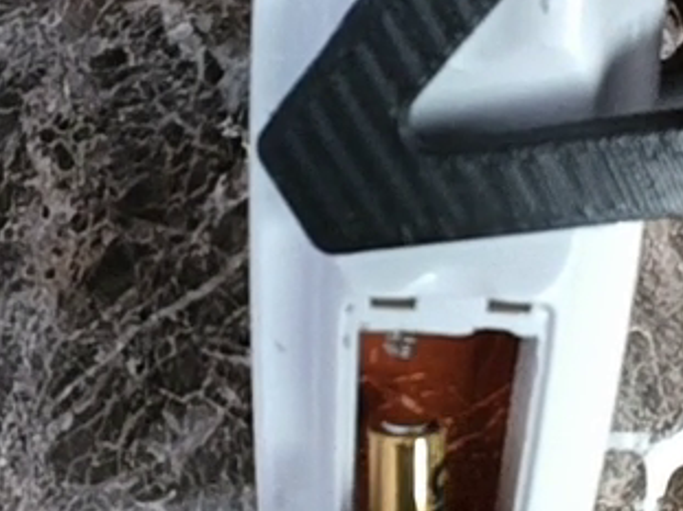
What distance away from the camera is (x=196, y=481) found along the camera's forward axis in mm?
156

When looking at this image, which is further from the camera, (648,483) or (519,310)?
(648,483)

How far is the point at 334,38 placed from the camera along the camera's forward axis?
71 mm

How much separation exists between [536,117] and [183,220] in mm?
95

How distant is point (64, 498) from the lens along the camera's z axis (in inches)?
5.86

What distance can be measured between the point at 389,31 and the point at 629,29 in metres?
0.028

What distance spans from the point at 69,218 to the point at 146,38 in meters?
0.041

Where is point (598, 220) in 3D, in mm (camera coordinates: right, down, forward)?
(26, -3, 72)

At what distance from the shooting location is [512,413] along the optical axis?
0.094 m

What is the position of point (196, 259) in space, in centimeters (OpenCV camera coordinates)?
(-3.0, 0.1, 15.6)

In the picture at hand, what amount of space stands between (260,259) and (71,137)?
0.080 m

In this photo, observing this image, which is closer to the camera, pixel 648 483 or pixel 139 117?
pixel 139 117

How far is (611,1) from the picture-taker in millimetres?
74

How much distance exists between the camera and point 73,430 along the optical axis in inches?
5.89

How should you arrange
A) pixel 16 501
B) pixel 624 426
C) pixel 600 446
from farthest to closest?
1. pixel 624 426
2. pixel 16 501
3. pixel 600 446

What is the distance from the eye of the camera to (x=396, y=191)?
0.244ft

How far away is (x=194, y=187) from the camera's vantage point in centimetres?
15.6

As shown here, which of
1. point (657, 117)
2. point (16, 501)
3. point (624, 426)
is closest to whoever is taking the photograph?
point (657, 117)

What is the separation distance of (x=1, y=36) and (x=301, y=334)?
0.104m

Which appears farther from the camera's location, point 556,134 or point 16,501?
point 16,501

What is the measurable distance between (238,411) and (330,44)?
10.4 centimetres

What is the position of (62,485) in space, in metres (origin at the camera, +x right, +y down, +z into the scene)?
(-0.059, 0.050, 0.149)

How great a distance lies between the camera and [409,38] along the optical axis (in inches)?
2.71
